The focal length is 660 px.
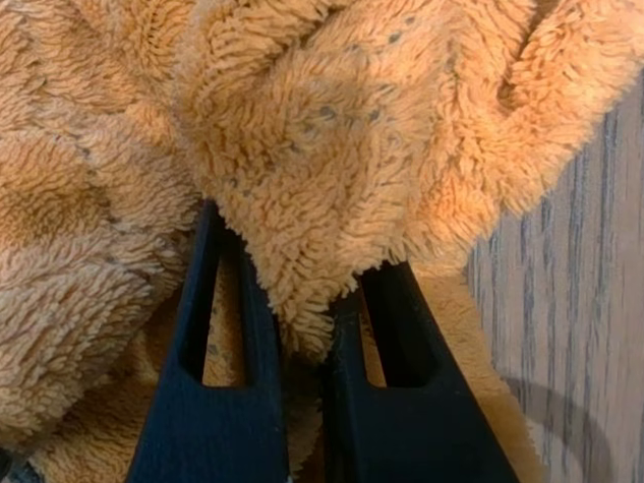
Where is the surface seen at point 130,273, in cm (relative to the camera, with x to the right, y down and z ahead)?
(-3.5, 0.6, 11.5)

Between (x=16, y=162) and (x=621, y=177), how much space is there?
0.130m

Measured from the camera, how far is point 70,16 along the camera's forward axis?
0.381ft

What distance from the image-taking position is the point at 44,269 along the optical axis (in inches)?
4.52

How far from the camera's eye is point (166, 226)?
0.119 meters

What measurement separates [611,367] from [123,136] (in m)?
0.123

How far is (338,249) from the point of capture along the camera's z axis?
9.8 centimetres

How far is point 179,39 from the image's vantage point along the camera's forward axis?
0.352ft

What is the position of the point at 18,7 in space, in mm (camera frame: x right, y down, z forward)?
(-58, -44, 114)

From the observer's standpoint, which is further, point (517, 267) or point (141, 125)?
point (517, 267)

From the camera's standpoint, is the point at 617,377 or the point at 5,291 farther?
the point at 617,377

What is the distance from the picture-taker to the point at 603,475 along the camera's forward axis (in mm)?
167

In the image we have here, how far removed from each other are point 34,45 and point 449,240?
0.280 feet

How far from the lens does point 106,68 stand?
0.394ft

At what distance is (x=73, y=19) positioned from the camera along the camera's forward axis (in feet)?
0.383

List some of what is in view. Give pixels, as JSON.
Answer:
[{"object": "cloth", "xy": [232, 91]}]

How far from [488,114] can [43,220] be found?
8.3cm
